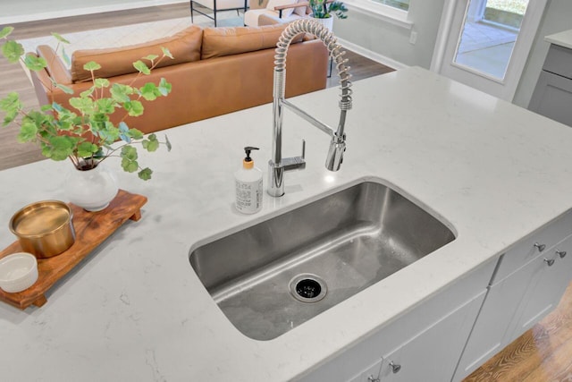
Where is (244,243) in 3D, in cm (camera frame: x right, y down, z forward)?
(-12, 15, 127)

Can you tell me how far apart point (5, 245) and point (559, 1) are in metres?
3.90

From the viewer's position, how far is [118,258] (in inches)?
42.8

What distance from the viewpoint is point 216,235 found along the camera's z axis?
3.85 feet

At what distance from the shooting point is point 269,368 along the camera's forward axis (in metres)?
0.85

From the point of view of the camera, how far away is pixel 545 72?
110 inches

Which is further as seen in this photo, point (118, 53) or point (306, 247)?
point (118, 53)

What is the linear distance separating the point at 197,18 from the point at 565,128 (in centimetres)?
579

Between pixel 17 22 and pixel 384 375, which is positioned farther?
pixel 17 22

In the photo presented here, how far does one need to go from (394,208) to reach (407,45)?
376cm

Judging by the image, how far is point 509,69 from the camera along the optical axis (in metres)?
3.87

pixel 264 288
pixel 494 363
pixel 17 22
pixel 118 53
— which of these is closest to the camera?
pixel 264 288

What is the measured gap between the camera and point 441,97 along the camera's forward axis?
1915mm

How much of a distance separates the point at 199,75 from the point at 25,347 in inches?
81.5

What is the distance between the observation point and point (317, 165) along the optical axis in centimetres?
146

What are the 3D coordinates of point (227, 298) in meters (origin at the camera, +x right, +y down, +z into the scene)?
(-0.17, 0.31, 1.28)

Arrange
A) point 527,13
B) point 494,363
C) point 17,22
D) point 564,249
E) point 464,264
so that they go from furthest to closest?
point 17,22
point 527,13
point 494,363
point 564,249
point 464,264

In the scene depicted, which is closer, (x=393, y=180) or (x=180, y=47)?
(x=393, y=180)

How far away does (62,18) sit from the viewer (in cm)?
620

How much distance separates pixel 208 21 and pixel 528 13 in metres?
4.29

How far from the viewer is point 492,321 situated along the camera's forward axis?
4.99 feet

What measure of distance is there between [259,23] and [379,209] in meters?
3.17

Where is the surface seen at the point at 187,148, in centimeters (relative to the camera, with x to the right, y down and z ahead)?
(-34, -14, 152)
